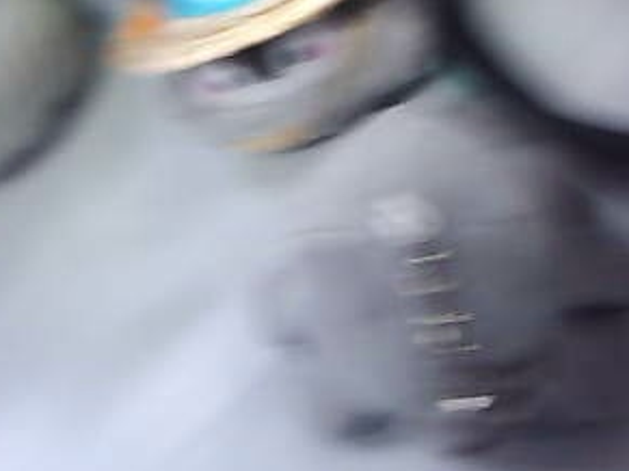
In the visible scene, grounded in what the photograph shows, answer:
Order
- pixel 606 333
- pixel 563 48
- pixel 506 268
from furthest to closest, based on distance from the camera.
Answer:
pixel 563 48
pixel 606 333
pixel 506 268

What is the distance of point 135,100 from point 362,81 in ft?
0.287

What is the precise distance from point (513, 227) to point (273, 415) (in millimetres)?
85

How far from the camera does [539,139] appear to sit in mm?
240

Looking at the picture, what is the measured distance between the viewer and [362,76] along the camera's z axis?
0.753 feet

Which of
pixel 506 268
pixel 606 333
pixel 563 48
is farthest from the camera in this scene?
pixel 563 48

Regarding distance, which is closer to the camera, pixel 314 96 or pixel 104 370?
pixel 314 96

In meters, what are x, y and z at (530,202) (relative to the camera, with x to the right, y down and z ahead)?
(0.041, -0.006, 0.188)

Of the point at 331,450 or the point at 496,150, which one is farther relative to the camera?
the point at 331,450

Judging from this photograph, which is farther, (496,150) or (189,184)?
(189,184)

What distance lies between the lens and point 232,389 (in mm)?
246

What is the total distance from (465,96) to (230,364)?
0.090 meters

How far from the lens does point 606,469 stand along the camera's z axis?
0.212 m

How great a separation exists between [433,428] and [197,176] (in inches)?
4.37

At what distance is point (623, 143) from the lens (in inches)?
8.92

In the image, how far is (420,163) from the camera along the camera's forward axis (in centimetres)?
18.6

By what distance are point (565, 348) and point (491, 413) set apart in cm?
2.1

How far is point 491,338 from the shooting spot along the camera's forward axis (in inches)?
7.20

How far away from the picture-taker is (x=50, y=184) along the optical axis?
0.943 feet

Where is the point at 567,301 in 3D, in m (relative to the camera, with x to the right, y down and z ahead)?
(0.050, 0.013, 0.197)

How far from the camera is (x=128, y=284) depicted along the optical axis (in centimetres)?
26.6

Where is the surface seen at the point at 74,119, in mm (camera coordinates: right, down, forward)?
(-72, -35, 293)

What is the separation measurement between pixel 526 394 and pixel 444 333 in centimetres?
2.9
